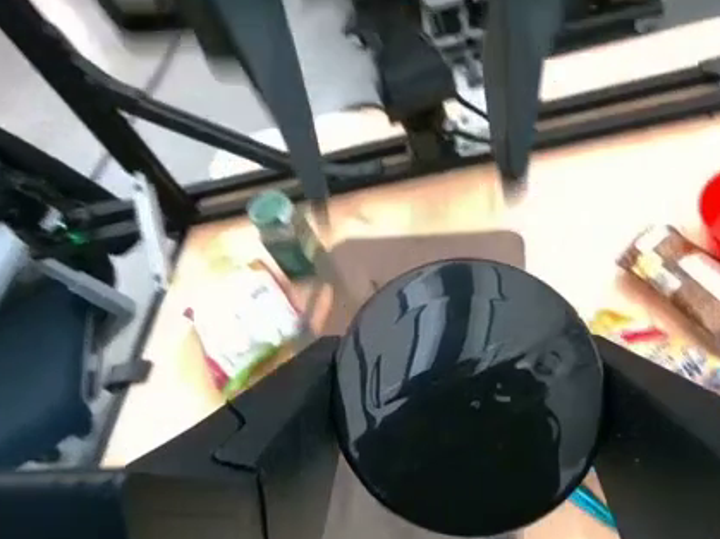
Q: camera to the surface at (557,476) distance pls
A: It's 3.3 in away.
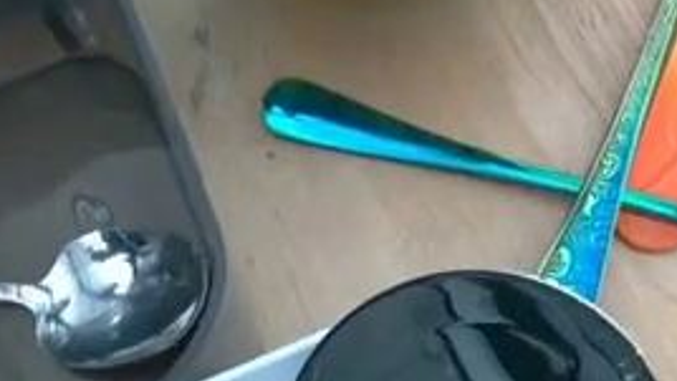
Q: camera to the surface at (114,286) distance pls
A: It's 7.9 in away.
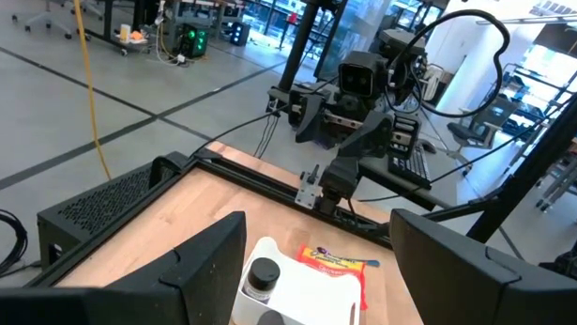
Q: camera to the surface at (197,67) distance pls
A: It's 177.5 in away.
